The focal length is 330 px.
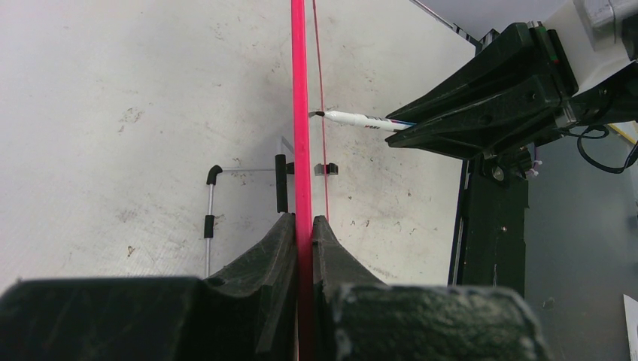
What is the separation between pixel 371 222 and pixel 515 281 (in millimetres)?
292

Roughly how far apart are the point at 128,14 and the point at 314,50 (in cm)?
26.5

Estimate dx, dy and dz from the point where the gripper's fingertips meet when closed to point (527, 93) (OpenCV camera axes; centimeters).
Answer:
(14.6, -7.8, 6.7)

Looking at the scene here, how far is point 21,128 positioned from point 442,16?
2.576 ft

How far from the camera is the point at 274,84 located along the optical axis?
1.563 feet

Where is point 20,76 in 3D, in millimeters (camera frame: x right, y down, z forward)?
(-321, -117, 348)

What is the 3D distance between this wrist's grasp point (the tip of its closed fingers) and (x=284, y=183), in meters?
0.286

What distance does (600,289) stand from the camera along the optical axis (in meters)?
0.636

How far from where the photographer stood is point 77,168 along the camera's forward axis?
34.4 cm

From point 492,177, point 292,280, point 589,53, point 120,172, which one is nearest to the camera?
point 292,280

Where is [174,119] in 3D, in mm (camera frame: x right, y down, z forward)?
(-177, -80, 401)

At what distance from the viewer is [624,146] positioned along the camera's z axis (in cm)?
86.0

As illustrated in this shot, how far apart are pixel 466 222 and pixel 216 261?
40.7 cm

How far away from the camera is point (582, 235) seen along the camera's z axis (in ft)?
2.189

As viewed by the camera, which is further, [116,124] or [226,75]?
[226,75]

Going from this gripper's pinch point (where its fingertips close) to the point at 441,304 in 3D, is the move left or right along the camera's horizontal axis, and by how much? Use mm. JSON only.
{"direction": "right", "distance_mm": 17}

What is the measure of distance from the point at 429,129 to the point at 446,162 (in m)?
0.336

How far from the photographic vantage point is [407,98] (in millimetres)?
582

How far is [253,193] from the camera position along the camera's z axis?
41.4 cm

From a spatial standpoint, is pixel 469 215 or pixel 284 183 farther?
pixel 469 215

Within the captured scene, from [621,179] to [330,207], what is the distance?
81.6cm

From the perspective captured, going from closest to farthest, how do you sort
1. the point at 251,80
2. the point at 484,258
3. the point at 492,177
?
the point at 251,80, the point at 484,258, the point at 492,177

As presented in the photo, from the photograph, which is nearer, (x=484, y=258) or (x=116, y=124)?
(x=116, y=124)

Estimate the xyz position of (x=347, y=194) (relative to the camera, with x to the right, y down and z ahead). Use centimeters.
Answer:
(4.3, 1.4, 47.0)

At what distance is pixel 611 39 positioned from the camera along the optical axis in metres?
0.175

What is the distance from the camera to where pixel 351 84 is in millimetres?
537

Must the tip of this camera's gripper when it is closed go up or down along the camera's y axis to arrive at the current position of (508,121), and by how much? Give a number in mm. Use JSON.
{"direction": "up", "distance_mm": 62}
